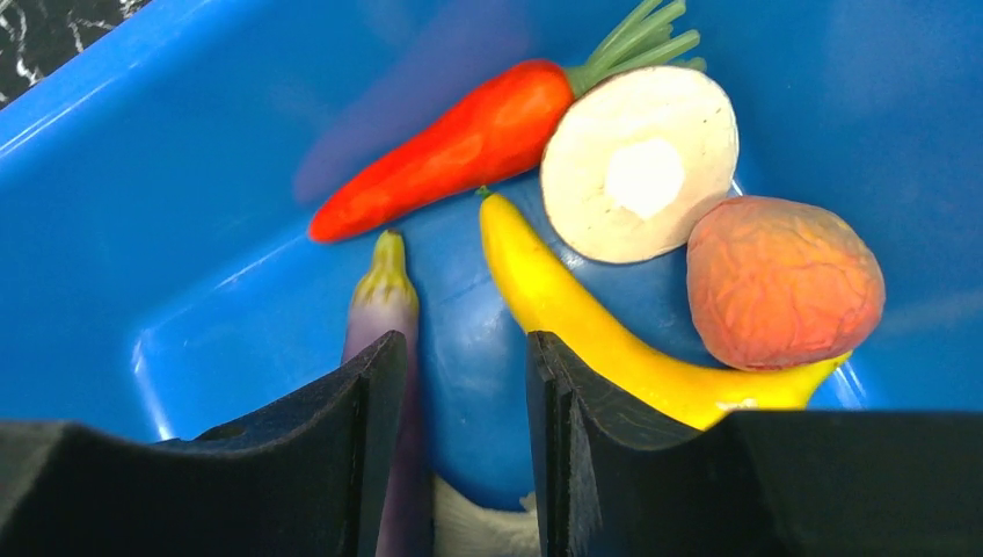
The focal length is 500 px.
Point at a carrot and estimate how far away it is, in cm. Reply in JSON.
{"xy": [482, 144], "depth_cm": 20.7}
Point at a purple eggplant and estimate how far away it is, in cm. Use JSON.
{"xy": [384, 310], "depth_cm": 22.4}
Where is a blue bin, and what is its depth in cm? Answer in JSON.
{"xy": [182, 144], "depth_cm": 16.9}
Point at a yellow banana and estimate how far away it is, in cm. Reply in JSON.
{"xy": [691, 391], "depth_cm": 19.1}
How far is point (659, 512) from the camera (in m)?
0.053
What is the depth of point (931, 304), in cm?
15.8
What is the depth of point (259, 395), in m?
0.264
